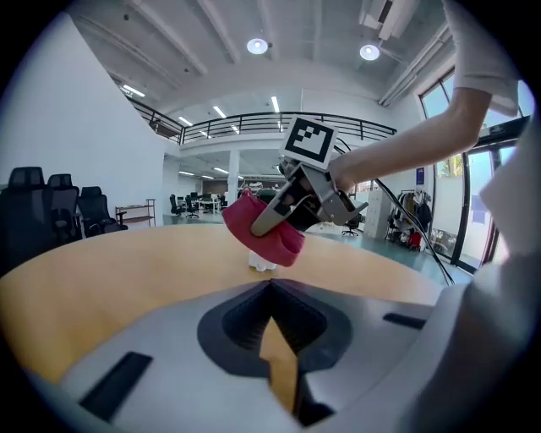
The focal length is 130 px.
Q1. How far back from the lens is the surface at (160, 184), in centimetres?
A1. 228 centimetres

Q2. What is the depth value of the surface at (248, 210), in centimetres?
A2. 21 centimetres

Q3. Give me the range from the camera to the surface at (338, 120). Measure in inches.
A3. 122 inches

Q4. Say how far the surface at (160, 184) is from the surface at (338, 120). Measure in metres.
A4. 5.09 metres

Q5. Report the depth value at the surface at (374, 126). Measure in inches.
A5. 115 inches

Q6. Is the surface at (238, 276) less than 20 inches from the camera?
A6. Yes

